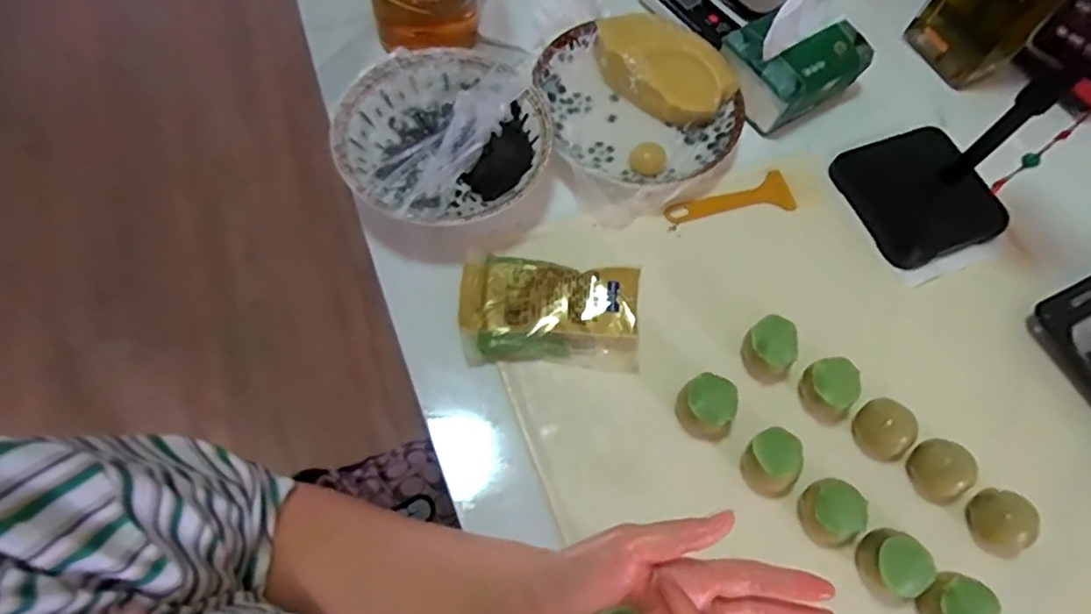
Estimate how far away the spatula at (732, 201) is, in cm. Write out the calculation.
Opposite edges: (663, 212), (793, 196)
True size: about 12.0 cm
Apparent size = sqrt((793 - 663)^2 + (212 - 196)^2) = 131 px
Focal length: about 620 px
Distance = focal length * true size / apparent size = 620 * 12.0 / 131 = 56.8 cm
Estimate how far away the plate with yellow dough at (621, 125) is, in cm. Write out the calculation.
Opposite edges: (538, 58), (732, 150)
True size: about 20.4 cm
Apparent size = sqrt((732 - 538)^2 + (150 - 58)^2) = 215 px
Distance = focal length * true size / apparent size = 620 * 20.4 / 215 = 58.8 cm
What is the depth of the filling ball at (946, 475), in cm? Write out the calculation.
Opposite edges: (906, 470), (978, 470)
True size: about 5.4 cm
Apparent size = 978 - 906 = 72 px
Distance = focal length * true size / apparent size = 620 * 5.4 / 72 = 46.5 cm
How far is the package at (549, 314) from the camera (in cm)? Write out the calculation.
Opposite edges: (457, 308), (637, 318)
True size: about 14.6 cm
Apparent size = sqrt((637 - 457)^2 + (318 - 308)^2) = 180 px
Distance = focal length * true size / apparent size = 620 * 14.6 / 180 = 50.3 cm
